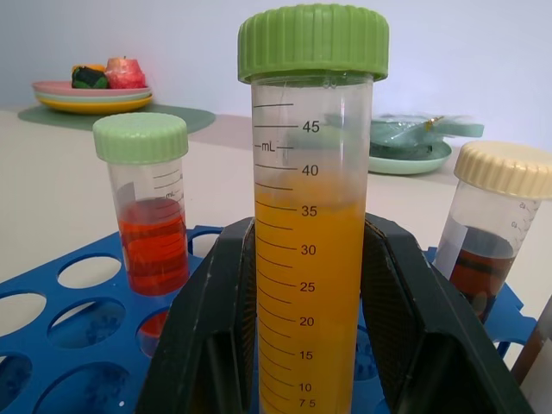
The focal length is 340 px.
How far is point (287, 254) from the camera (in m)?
0.079
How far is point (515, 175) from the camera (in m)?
0.116
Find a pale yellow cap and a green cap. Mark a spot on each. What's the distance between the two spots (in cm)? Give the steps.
Pale yellow cap: pixel (506, 168), depth ≈ 11.6 cm
Green cap: pixel (141, 138), depth ≈ 11.9 cm
Difference in the image plane ≈ 12.9 cm
Depth difference = 11.9 − 11.6 = 0.3 cm
Distance = √(difference in the image plane² + depth difference²) = √(12.9² + 0.3²) = 12.9 cm
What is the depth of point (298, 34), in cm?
6.5
